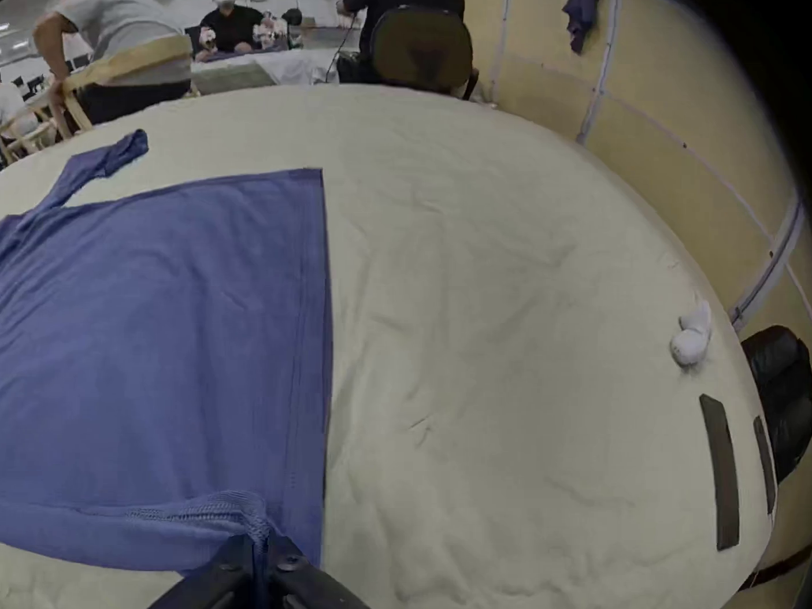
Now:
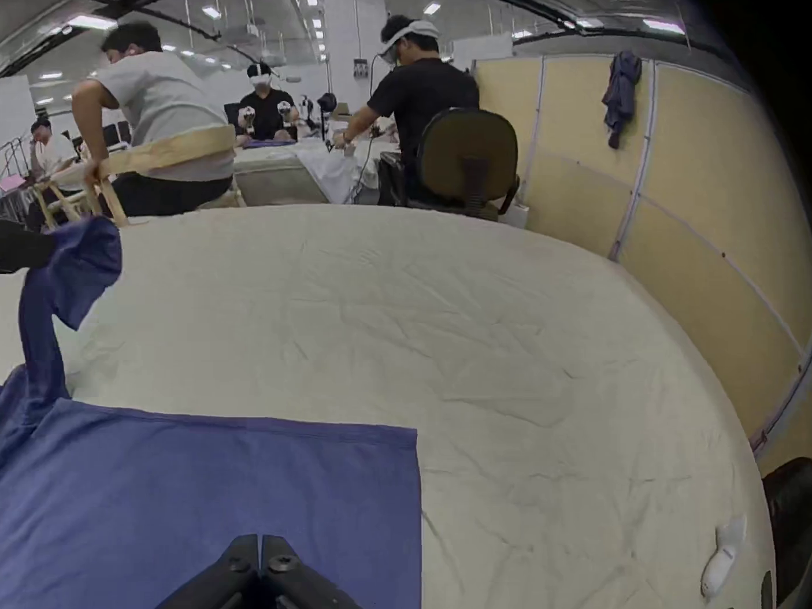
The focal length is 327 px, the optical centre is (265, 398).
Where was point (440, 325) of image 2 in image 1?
[359, 132]
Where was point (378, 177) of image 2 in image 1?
[338, 74]
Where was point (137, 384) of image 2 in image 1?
[105, 193]
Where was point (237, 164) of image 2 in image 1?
[196, 72]
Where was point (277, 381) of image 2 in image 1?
[215, 165]
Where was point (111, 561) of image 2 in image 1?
[74, 280]
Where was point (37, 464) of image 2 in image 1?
[21, 259]
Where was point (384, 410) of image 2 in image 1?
[299, 167]
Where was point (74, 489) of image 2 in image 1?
[50, 256]
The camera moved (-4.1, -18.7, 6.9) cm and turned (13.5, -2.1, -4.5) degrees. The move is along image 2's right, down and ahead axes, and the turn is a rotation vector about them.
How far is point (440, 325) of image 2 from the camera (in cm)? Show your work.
In image 1: (359, 132)
Lens distortion: too large to triangulate
Depth ≈ 36.4 cm
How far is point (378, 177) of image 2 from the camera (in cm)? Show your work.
In image 1: (338, 74)
Lens distortion: too large to triangulate
Depth ≈ 136.4 cm
